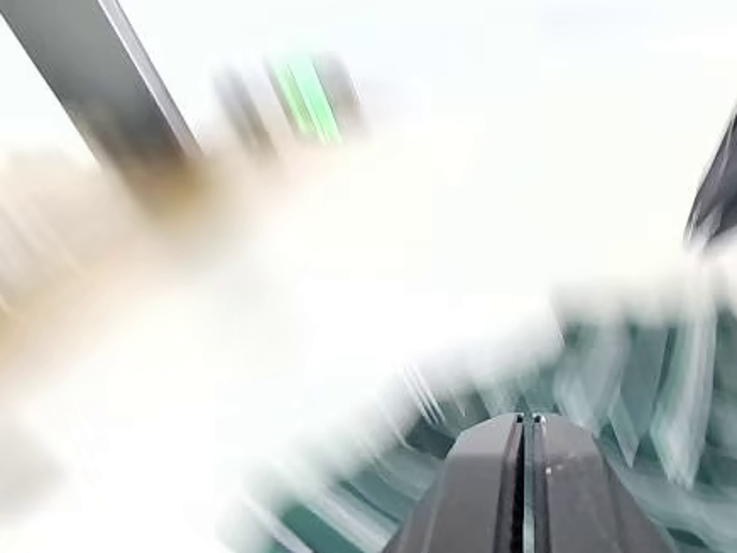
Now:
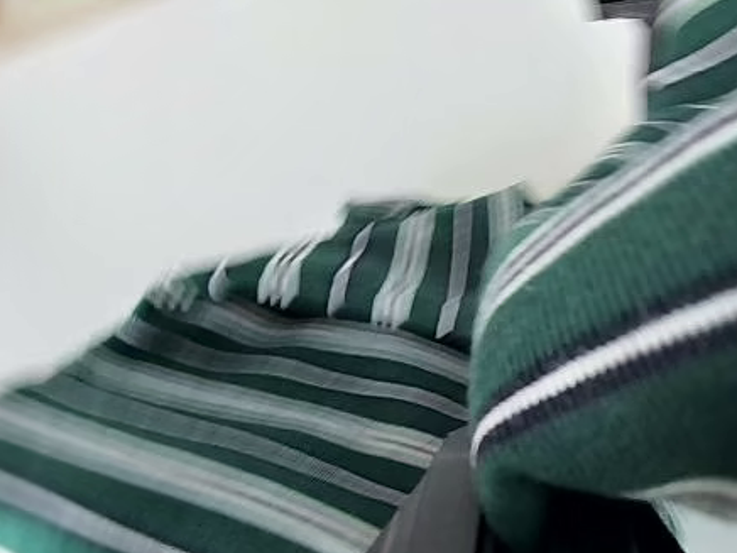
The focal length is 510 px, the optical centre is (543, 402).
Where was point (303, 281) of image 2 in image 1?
hidden
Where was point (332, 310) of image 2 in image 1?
hidden
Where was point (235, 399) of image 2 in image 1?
out of view
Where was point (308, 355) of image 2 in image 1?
hidden
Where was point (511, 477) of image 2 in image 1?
moved
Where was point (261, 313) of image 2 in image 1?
hidden
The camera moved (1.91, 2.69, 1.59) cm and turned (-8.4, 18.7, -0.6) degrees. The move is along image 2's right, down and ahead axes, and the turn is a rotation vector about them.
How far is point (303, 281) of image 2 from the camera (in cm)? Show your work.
In image 1: hidden, so can't triangulate
Estimated depth ~ 17.9 cm
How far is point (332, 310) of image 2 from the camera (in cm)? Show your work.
In image 1: hidden, so can't triangulate
Estimated depth ~ 17.7 cm
